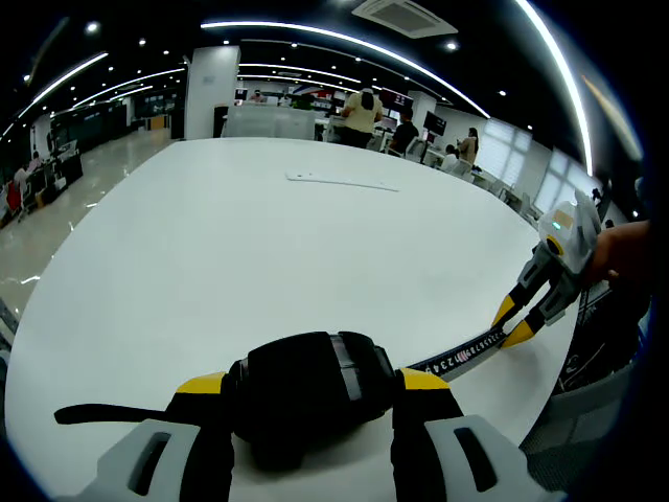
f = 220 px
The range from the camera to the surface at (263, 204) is 348 mm.
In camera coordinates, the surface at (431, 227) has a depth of 420 mm.
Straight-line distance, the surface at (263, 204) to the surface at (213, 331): 240 mm.
